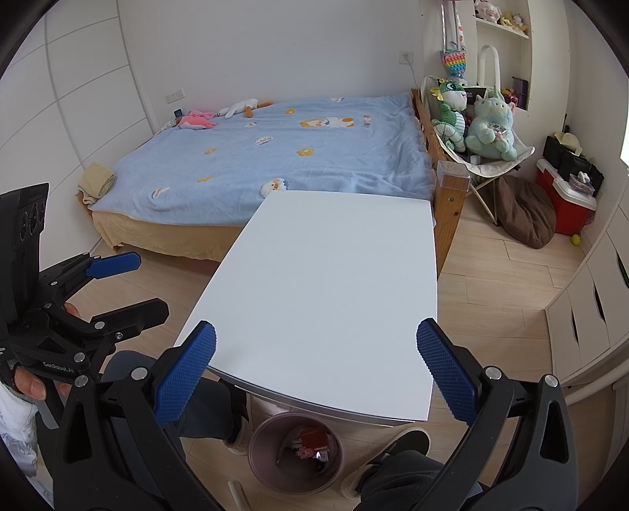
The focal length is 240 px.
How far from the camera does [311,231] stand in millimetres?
418

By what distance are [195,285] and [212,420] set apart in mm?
716

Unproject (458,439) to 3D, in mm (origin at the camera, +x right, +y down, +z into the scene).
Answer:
(427, 549, 462)

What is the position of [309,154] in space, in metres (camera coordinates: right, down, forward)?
(-0.017, -0.362, 0.824)

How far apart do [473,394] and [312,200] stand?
45.6cm

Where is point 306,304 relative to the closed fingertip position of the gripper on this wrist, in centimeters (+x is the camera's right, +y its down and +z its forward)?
(-1.1, 3.1, 19.1)

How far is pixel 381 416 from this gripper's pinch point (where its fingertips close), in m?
0.172

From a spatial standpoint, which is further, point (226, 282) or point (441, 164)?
point (441, 164)

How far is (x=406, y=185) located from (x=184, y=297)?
99.1 cm

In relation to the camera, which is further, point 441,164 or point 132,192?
point 132,192

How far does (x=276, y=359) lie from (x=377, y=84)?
1.515 m

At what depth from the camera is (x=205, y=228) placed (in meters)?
0.730

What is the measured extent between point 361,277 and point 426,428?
0.572 m

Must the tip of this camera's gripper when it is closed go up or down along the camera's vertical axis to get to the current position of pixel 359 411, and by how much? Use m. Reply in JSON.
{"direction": "down", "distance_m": 0.131}

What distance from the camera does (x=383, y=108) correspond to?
110.5cm

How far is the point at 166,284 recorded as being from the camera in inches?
40.87

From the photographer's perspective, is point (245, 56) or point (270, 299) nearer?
point (270, 299)

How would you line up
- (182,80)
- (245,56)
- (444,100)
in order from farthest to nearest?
(182,80) > (245,56) > (444,100)

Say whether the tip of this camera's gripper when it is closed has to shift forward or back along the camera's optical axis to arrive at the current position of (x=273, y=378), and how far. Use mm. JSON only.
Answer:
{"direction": "forward", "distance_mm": 126}

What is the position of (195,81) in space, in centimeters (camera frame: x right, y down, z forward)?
(-95.4, -138.6, 139.5)

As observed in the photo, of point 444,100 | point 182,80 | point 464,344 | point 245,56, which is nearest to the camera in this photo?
point 464,344

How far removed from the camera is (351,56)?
1068mm

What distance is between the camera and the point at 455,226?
1.532 feet

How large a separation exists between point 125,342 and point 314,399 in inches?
44.06

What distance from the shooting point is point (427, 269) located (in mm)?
328

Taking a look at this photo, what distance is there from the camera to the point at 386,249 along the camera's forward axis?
0.365 meters

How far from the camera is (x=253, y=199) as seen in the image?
2.106 ft
